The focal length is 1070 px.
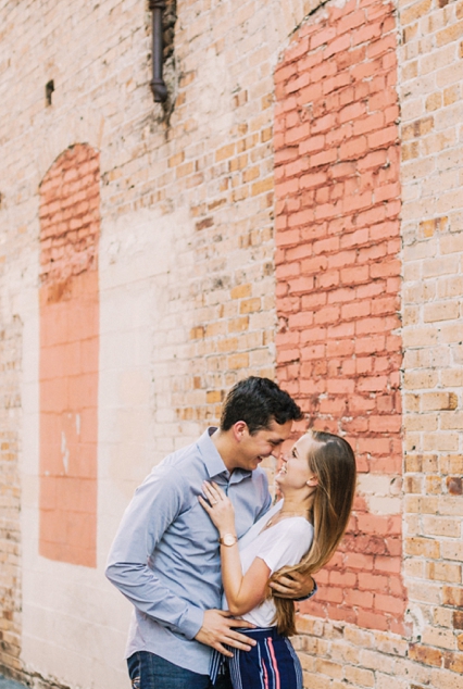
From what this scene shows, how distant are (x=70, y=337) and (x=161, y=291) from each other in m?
1.40

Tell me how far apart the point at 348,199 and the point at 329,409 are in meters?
0.93

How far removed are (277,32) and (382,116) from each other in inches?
39.0

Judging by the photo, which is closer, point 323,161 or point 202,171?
point 323,161

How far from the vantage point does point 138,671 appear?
3338 mm

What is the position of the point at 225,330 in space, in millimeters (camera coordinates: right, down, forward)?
(-30, -69, 5548)

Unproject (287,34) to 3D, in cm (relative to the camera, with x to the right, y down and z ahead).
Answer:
(27, -147, 512)

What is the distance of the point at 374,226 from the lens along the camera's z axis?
177 inches

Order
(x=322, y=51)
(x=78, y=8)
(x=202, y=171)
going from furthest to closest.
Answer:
(x=78, y=8)
(x=202, y=171)
(x=322, y=51)

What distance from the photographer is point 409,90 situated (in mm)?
4338

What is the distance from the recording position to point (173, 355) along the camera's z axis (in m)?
6.04

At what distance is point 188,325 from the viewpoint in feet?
19.4

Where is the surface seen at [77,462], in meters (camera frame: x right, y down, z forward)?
(-1.03, 0.79, 7.19)

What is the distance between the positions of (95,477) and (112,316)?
106 centimetres

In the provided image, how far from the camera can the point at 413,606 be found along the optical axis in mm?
4187

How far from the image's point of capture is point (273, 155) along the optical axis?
17.1ft

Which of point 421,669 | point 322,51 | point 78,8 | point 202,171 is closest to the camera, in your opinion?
point 421,669

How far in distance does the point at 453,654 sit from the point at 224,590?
1.14 metres

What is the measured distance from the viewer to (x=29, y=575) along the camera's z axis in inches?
309

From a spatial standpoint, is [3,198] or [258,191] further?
[3,198]

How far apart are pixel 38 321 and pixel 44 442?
0.89m

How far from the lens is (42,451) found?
7751 mm

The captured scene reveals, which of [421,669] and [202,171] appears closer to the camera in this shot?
[421,669]
